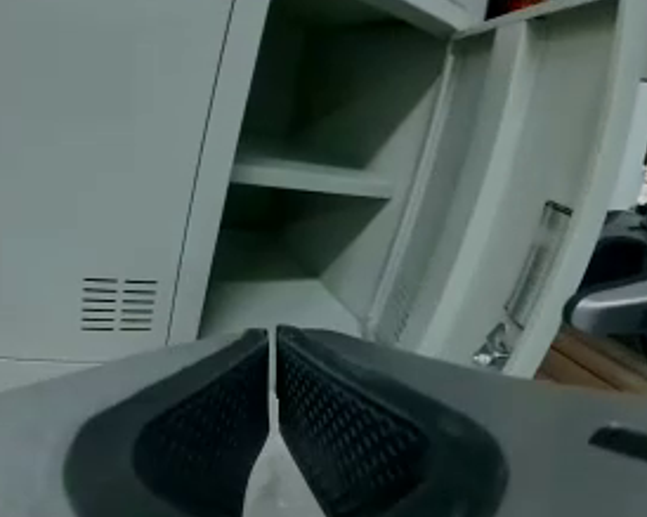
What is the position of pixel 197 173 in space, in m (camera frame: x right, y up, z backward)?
(-0.107, 0.070, -0.284)

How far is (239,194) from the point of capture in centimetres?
68.7

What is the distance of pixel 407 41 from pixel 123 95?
1.322 feet

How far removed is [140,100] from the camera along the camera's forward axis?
0.229 meters

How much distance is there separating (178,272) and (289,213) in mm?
389

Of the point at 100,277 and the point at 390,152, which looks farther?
the point at 390,152

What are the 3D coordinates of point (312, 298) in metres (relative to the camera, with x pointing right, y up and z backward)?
(-0.016, -0.064, -0.586)

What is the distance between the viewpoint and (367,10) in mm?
418

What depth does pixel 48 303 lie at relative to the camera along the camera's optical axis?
0.877ft

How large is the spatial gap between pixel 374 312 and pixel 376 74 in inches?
13.96

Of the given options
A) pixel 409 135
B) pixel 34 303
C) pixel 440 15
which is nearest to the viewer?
pixel 34 303

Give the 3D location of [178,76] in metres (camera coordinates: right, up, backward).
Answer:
(-0.111, 0.138, -0.235)

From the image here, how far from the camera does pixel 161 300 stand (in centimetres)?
32.6

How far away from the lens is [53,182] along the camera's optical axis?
0.732 ft

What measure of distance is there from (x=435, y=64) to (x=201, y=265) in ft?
1.241

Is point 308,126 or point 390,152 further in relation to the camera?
point 308,126

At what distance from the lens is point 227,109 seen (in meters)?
0.270

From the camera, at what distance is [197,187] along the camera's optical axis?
0.951 feet

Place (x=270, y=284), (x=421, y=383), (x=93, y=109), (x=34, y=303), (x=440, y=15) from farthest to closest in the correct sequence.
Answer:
(x=270, y=284) > (x=440, y=15) > (x=34, y=303) > (x=93, y=109) > (x=421, y=383)

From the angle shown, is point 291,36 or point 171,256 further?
point 291,36

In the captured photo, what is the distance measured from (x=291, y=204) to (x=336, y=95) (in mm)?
224

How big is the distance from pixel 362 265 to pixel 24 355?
446 millimetres

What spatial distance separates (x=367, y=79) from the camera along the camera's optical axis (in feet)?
1.682
